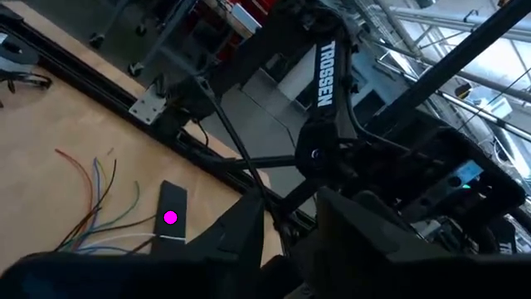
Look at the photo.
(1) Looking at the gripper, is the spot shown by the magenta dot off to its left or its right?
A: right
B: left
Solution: B: left
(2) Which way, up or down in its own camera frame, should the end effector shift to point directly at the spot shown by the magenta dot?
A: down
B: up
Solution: A: down
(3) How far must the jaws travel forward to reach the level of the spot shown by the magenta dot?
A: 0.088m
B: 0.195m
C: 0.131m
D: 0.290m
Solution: D: 0.290m
